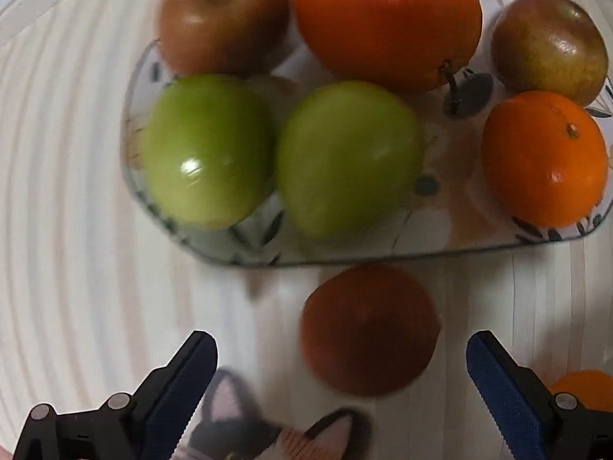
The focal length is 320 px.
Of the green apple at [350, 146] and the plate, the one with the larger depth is the plate.
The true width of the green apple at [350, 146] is 52 mm.
